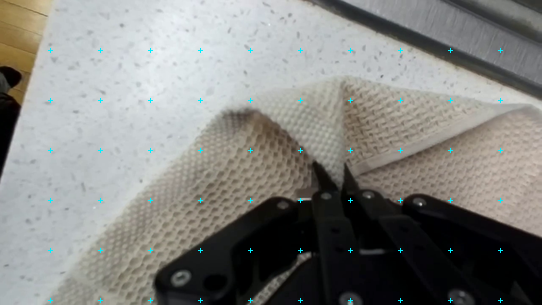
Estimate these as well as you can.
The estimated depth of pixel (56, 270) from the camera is 16.0 cm.
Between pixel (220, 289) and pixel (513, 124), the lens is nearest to pixel (220, 289).
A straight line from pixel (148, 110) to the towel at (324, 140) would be 9.0 cm long.
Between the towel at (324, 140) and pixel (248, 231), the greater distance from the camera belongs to the towel at (324, 140).
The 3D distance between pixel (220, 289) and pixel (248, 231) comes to 2.4 cm.
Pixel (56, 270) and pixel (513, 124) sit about 26.3 cm from each other.
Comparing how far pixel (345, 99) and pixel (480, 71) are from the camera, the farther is pixel (480, 71).
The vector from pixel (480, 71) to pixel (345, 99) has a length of 9.2 cm.
